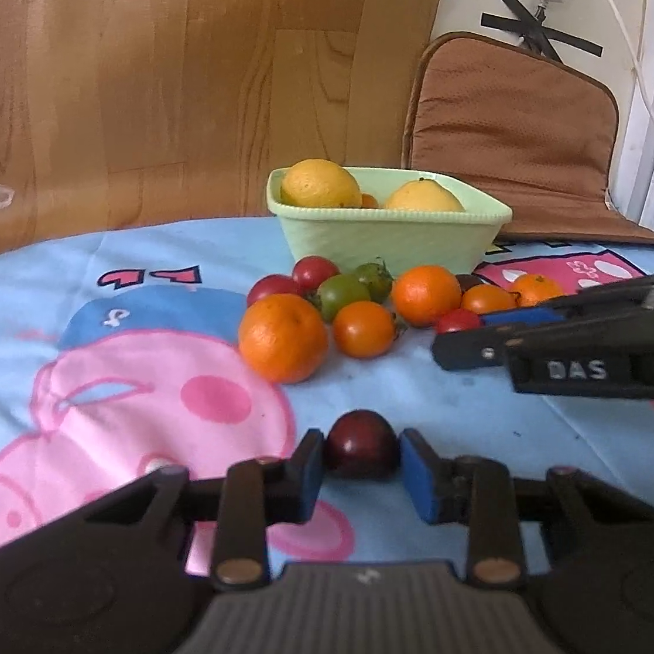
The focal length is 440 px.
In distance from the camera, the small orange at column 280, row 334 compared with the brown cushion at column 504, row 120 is closer.
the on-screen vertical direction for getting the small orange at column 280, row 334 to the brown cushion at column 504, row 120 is up
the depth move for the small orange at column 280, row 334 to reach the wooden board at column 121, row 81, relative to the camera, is farther
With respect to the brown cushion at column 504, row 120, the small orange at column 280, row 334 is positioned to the left in the frame.
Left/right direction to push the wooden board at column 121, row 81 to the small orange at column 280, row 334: right.
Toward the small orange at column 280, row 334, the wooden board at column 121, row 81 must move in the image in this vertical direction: down.
